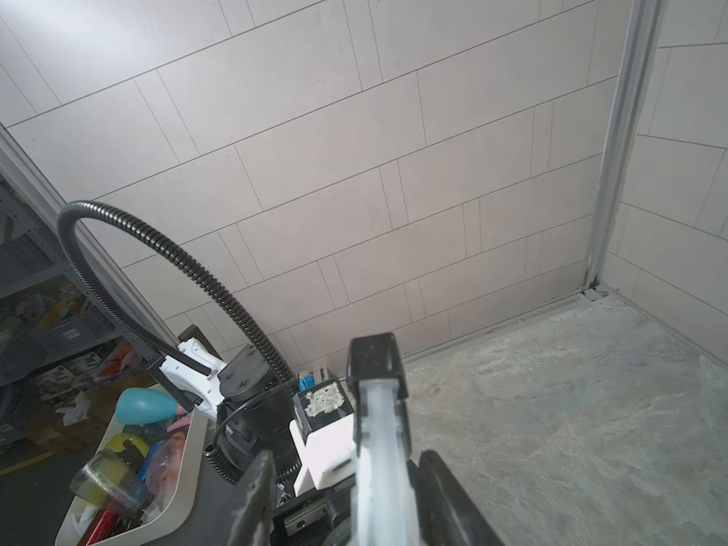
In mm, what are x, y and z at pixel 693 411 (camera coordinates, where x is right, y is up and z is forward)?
(554, -217, 539)

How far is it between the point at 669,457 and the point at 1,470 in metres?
3.498

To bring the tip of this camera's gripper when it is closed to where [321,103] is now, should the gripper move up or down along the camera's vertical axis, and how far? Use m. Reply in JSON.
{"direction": "up", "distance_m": 0.320}

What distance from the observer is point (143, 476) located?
2.034ft

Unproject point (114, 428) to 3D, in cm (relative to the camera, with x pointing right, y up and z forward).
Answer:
(-63.5, -36.8, 71.8)

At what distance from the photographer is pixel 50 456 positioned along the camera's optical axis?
1904 mm

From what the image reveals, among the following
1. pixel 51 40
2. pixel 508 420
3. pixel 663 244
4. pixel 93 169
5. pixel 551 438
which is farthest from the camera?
pixel 663 244

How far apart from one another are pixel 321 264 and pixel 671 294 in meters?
0.714

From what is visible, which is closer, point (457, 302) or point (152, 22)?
point (152, 22)

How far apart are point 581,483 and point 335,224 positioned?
0.591 m

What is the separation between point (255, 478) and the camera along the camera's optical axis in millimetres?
74

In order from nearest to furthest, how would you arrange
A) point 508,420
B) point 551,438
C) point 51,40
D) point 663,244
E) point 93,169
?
point 51,40 < point 93,169 < point 551,438 < point 508,420 < point 663,244

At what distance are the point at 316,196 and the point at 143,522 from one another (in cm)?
70.6

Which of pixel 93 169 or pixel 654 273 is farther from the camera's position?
pixel 654 273

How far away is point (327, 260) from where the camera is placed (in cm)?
66.5

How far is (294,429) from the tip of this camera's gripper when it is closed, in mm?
117

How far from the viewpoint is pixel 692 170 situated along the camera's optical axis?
1.841 ft

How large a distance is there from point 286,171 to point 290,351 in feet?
1.353

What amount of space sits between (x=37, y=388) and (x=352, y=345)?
3096 millimetres

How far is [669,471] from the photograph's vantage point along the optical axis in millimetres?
484

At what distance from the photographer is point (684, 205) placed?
23.12 inches

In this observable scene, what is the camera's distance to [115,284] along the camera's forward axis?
55.9 centimetres

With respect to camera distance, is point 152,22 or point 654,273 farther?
point 654,273

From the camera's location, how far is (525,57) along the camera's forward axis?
1.843ft

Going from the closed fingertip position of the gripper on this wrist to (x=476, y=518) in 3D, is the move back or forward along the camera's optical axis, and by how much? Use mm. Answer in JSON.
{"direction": "back", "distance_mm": 29}

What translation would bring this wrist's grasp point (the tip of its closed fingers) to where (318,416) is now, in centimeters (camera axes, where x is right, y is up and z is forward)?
(-2.2, -2.2, 8.0)

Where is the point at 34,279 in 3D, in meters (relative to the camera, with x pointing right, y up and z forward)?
(-1.783, -0.028, 1.540)
